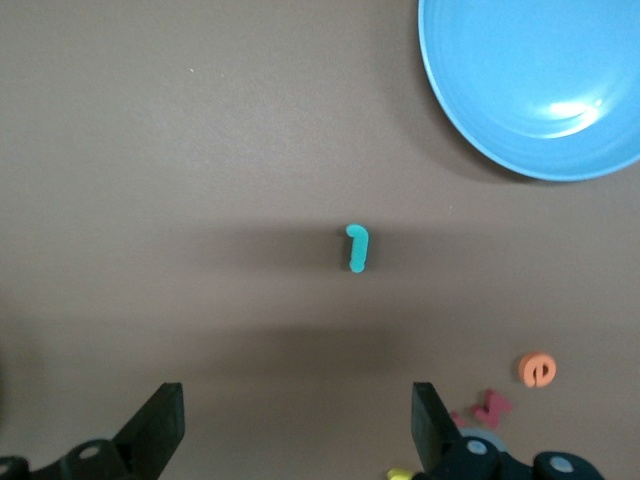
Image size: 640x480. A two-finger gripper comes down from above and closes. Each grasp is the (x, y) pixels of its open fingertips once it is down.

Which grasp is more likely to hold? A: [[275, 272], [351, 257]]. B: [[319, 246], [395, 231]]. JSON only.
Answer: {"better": "B", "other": "finger_hits_object"}

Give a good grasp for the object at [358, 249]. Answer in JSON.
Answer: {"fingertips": [[349, 192], [361, 299]]}

